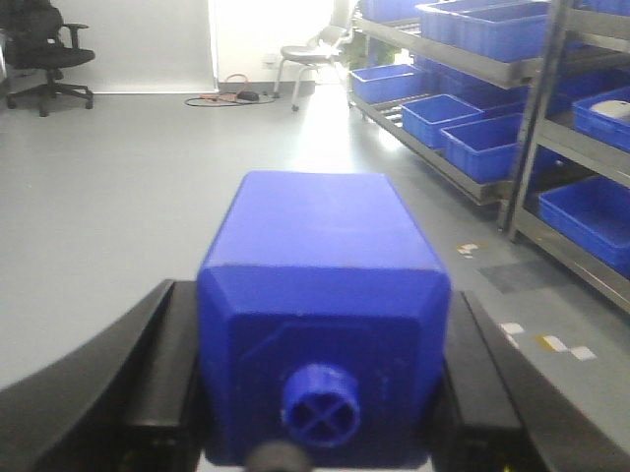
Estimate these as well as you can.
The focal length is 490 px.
Grasp planning: width of the round cross-marked knob at <320, 412>?
A: 0.012 meters B: 0.025 meters
A: 0.012 meters
how far apart the squatter blue block at <325, 287> and the large blue bin at <449, 107>
A: 2.817 meters B: 0.954 meters C: 1.639 meters
A: 2.817 meters
